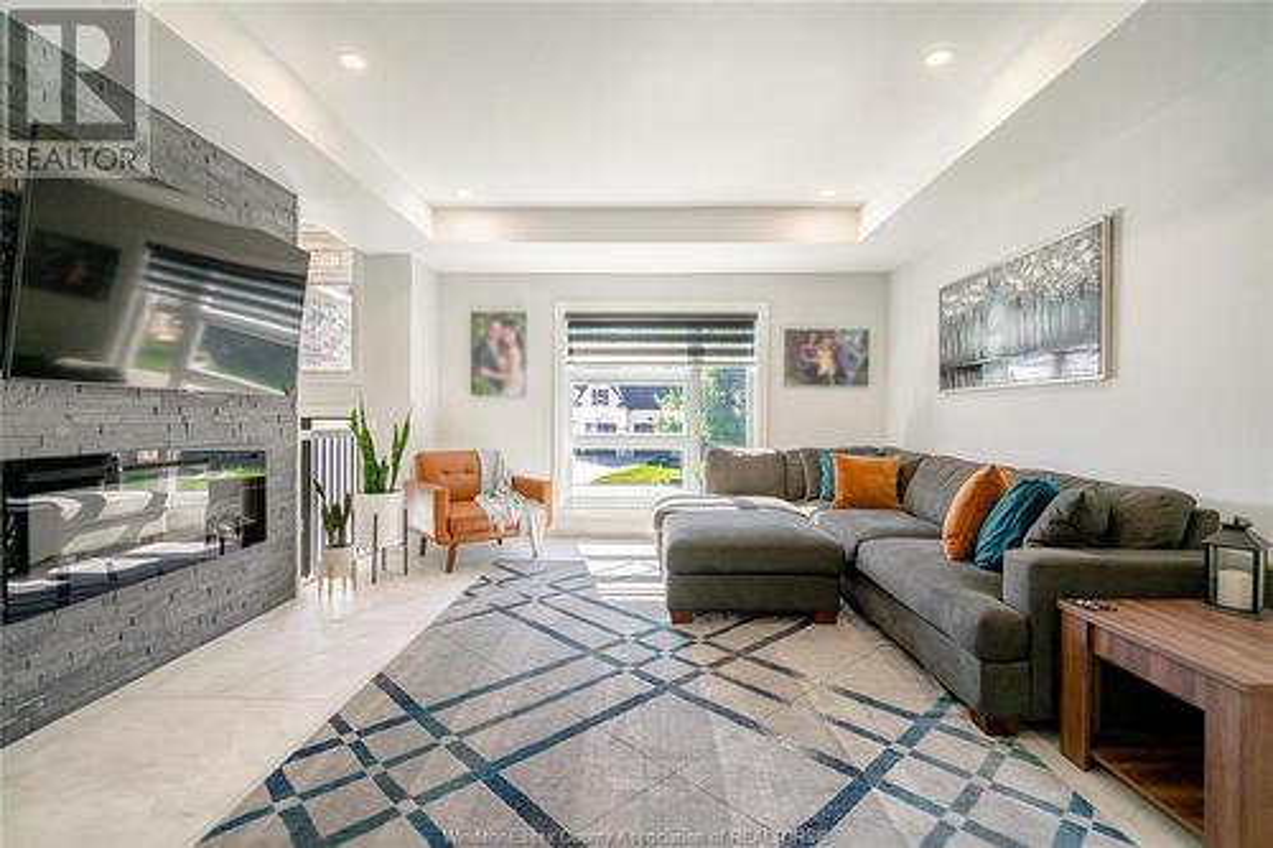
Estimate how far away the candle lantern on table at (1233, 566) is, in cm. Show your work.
Edge pixels: (1237, 517), (1237, 612)
Real span ~ 30.2 cm
Apparent span = 612 - 517 = 95 px
Focal length ~ 590 px
Distance from the camera = focal length * real span / apparent span = 590 * 30.2 / 95 = 187.6 cm
